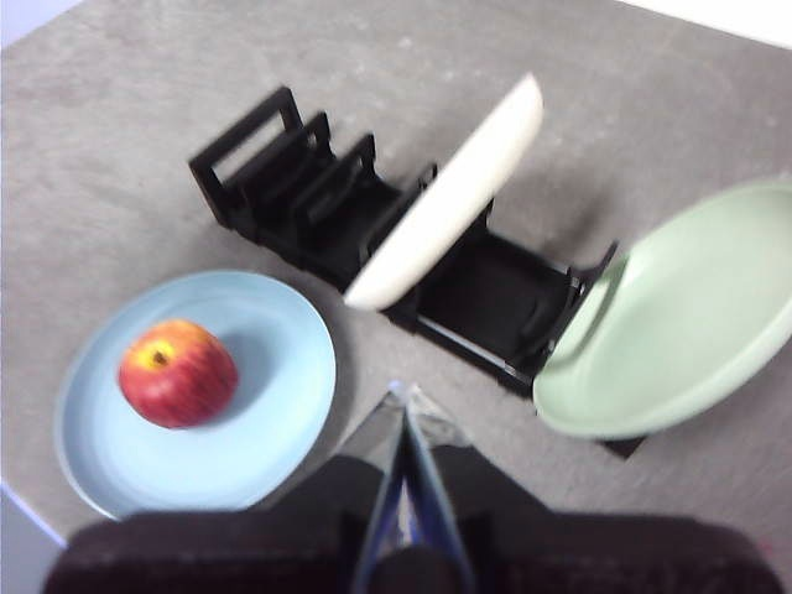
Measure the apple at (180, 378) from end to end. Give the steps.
Physical size ~ 7.3 cm
Endpoints: (140, 338), (216, 414)
Apparent size = sqrt((216 - 140)**2 + (414 - 338)**2) = 107 px
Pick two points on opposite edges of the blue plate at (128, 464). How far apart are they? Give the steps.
Physical size ~ 19.6 cm
Endpoints: (59, 402), (334, 382)
Apparent size = sqrt((334 - 59)**2 + (402 - 382)**2) = 276 px
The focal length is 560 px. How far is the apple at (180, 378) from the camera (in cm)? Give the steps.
Distance from the camera = focal length * physical size / apparent size = 560 * 7.3 / 107 = 38.2 cm
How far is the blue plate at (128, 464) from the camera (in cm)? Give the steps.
Distance from the camera = focal length * physical size / apparent size = 560 * 19.6 / 276 = 39.8 cm
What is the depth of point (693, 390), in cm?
25.2
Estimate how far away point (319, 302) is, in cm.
47.1
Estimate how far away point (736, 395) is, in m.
0.406
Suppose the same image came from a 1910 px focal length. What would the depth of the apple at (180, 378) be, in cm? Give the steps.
Distance from the camera = focal length * physical size / apparent size = 1910 * 7.3 / 107 = 130.3 cm
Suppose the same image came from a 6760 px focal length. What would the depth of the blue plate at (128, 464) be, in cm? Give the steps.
Distance from the camera = focal length * physical size / apparent size = 6760 * 19.6 / 276 = 480.1 cm
